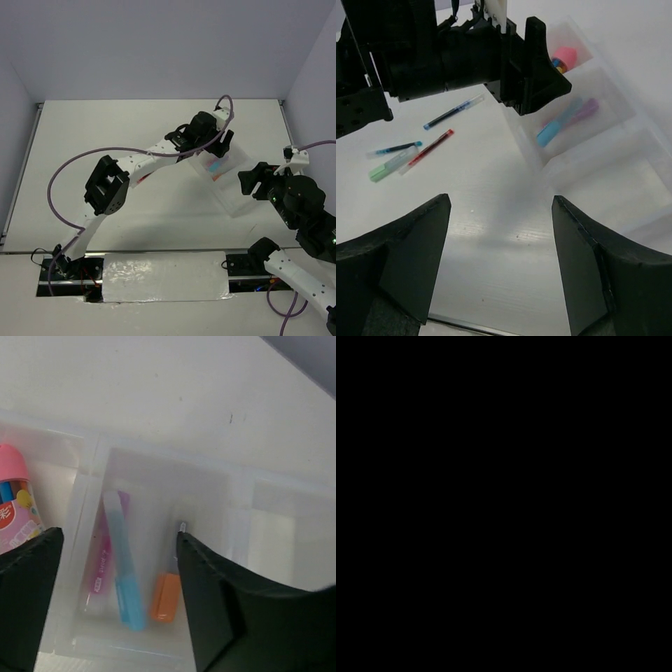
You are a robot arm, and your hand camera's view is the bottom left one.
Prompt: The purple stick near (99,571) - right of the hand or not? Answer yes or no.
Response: no

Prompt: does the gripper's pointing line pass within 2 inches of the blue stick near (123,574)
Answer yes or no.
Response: no

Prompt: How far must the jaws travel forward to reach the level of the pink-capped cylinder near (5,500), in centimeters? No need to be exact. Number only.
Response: 7

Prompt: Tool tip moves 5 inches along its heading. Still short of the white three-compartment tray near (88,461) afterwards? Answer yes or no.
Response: no

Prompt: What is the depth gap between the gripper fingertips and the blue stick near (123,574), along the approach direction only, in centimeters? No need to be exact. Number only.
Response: 3

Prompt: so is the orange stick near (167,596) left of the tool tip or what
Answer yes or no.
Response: no

